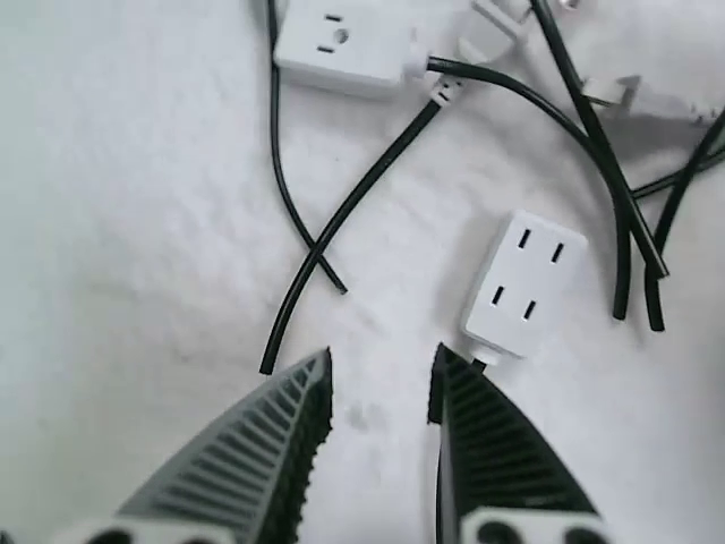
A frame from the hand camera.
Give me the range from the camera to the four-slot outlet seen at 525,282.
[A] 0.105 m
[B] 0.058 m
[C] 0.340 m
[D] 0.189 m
D
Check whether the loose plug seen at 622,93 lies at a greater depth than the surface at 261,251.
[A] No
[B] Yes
A
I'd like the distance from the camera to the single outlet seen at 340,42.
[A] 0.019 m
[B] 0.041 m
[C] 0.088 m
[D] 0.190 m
D
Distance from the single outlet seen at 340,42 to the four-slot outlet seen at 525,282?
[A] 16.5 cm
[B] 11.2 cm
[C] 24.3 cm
B
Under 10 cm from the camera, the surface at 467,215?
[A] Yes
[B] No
B
